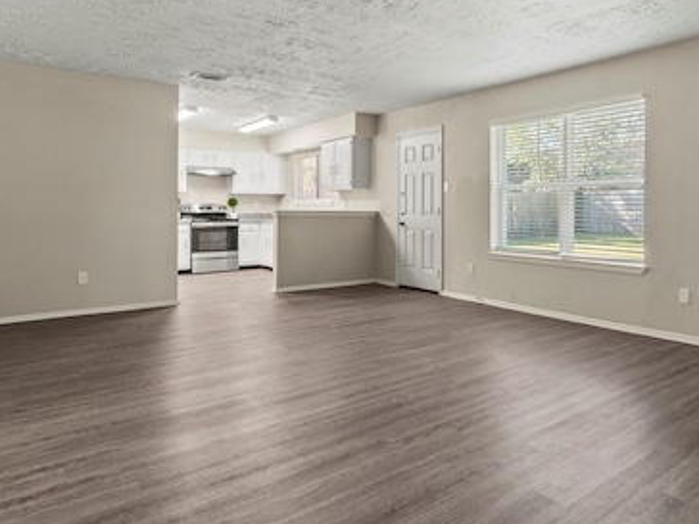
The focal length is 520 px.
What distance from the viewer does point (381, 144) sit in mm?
7400

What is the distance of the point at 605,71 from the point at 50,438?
4682mm

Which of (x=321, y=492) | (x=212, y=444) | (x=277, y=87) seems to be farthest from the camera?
(x=277, y=87)

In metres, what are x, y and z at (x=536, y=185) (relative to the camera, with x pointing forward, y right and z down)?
(5.09, 1.93, -0.79)

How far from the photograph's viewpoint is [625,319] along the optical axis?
4312 mm

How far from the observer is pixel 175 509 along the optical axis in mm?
2002

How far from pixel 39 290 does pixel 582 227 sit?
5.18m

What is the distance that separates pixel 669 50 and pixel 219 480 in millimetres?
4284

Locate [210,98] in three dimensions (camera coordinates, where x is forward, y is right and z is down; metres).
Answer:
(6.55, -1.64, -2.01)

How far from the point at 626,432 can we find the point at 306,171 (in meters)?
7.99

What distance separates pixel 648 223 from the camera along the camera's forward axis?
4079 millimetres

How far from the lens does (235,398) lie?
3.11m

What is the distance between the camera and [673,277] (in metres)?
3.93

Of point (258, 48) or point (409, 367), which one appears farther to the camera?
point (258, 48)

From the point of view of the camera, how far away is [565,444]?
2290 millimetres

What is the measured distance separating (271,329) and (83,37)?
280 cm

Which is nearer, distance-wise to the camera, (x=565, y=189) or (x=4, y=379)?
(x=4, y=379)

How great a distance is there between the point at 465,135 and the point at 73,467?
16.0 feet

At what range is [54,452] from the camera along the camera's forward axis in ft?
8.35

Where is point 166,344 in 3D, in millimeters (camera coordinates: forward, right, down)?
(4407, -1377, 614)

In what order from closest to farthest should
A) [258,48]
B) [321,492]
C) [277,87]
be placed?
[321,492], [258,48], [277,87]

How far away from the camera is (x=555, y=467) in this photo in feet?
6.87

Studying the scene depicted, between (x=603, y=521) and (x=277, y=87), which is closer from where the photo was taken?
(x=603, y=521)
